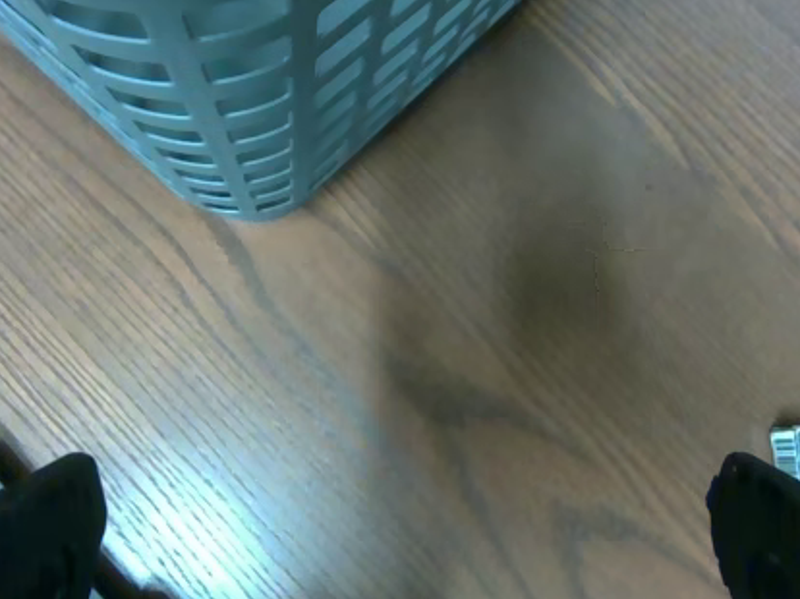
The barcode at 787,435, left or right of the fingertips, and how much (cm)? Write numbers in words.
Right: twenty-one centimetres.

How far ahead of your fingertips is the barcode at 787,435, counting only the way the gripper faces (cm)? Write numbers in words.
Nineteen centimetres.

